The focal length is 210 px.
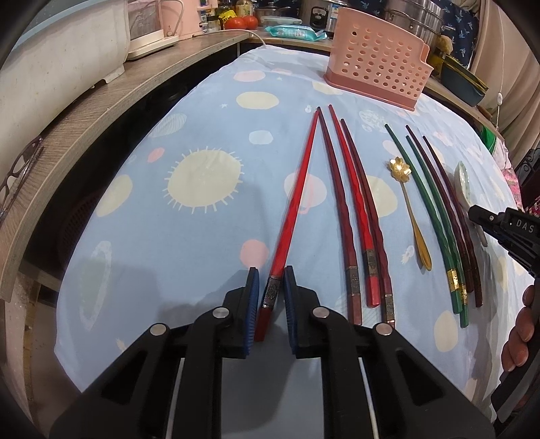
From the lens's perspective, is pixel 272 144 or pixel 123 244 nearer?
pixel 123 244

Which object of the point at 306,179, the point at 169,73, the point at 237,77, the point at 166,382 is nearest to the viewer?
the point at 166,382

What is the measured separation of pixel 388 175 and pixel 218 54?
0.45 meters

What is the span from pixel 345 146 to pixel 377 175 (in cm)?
4.2

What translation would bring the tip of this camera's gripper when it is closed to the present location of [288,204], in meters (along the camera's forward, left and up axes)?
(0.021, -0.013, 0.045)

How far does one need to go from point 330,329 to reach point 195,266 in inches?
3.59

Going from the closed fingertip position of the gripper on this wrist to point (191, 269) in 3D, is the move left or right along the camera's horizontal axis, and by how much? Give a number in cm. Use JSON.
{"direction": "left", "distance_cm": 5.0}

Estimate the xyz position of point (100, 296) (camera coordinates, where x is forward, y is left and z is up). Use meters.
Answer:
(0.105, 0.124, -0.056)

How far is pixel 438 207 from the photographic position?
0.16m

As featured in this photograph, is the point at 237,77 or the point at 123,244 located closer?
the point at 123,244

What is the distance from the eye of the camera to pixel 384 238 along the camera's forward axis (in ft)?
0.47

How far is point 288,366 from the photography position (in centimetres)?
9.6

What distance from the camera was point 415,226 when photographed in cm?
14.9

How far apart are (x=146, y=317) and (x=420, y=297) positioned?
0.629 feet

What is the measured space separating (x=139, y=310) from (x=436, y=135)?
1.429ft

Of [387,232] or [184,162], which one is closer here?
[387,232]

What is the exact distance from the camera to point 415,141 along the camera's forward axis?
21.8 centimetres

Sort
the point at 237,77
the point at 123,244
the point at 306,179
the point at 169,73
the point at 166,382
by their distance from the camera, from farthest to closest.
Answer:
1. the point at 237,77
2. the point at 169,73
3. the point at 306,179
4. the point at 123,244
5. the point at 166,382

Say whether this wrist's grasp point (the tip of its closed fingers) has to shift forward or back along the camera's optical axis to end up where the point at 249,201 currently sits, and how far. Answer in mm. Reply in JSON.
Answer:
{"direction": "forward", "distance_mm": 20}

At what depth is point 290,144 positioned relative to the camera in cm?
18.8

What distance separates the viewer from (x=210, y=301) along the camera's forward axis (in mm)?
113

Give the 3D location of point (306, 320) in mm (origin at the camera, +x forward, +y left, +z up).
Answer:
(74, -14, -40)

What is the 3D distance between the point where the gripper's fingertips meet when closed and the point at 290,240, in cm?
2.5

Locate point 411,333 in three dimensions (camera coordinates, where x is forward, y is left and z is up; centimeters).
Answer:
(10.4, -9.9, -8.0)

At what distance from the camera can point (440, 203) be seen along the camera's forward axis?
0.16m

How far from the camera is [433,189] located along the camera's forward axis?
0.17 metres

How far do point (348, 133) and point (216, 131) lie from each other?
0.14 m
